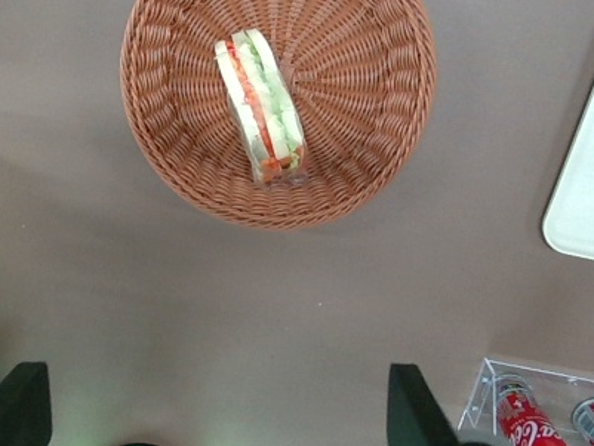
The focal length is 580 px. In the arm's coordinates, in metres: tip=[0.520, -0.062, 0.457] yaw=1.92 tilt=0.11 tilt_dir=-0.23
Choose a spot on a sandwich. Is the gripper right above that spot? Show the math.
Sandwich: pixel (259, 100)
Going straight down, the gripper lands at: (274, 147)
Gap right in the picture ≈ -0.014 m
Gap up in the picture ≈ 0.037 m
Picture right, in the arm's axes = (cos(yaw), sin(yaw)) = (cos(1.92), sin(1.92)) = (-0.342, 0.940)
Picture up, in the arm's axes = (-sin(yaw), cos(yaw)) = (-0.940, -0.342)
Move = gap right * picture right + gap up * picture up = -0.014 * (-0.342, 0.940) + 0.037 * (-0.940, -0.342) = (-0.030, -0.026) m
Goal = tip + move = (0.520, -0.062) + (-0.030, -0.026) = (0.490, -0.088) m
Length of the move = sqrt((-0.030)^2 + (-0.026)^2) = 0.040 m
Lined up (within 0.02 m)? 0.040 >= 0.02, so no
